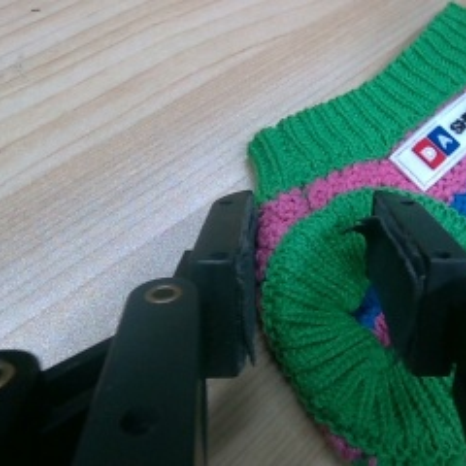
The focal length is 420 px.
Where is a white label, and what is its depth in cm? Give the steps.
Pixel: (439, 144)
Edges: (430, 121), (463, 159)
Size in the image = sqrt((463 - 430)^2 + (159 - 121)^2) = 50 px
Real size: about 1.5 cm
Distance from the camera = focal length * real size / size in the image = 420 * 1.5 / 50 = 12.6 cm
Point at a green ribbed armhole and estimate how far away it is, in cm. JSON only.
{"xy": [342, 133], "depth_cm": 11.7}
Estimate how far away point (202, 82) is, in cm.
13.2
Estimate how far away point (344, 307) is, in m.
0.09
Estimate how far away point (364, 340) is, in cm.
9.0
